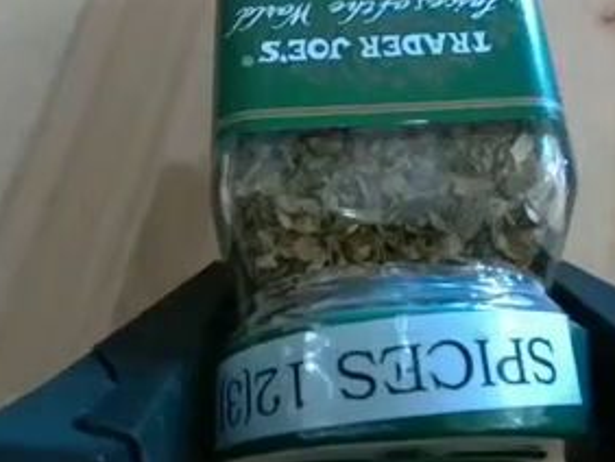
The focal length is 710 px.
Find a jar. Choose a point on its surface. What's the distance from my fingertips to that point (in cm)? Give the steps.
Where the fingertips would meet: pixel (401, 296), depth ≈ 10.9 cm
Jar: pixel (404, 369), depth ≈ 6.6 cm
Forward = object depth - fingertip depth = 6.6 - 10.9 = -4.3 cm
Right of the fingertips ≈ -0.4 cm
Down from the fingertips ≈ 0.0 cm
Total distance = √(forward² + right² + down²) = √((-4.3)² + (-0.4)² + 0.0²) = 4.3 cm
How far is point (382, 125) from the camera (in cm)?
7.7
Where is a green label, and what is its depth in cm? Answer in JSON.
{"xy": [378, 27], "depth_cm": 8.2}
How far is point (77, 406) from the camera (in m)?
0.063
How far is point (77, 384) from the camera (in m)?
0.066
